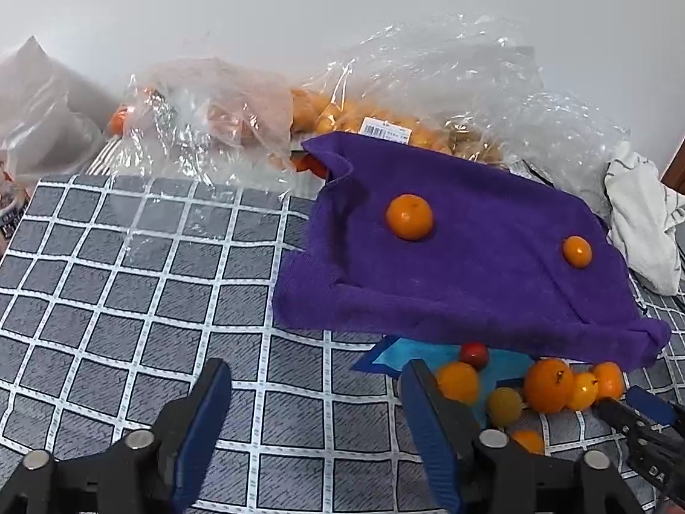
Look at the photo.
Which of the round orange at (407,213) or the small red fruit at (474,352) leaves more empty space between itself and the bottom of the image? the round orange
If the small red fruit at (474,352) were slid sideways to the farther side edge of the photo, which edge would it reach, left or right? left
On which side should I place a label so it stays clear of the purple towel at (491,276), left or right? left
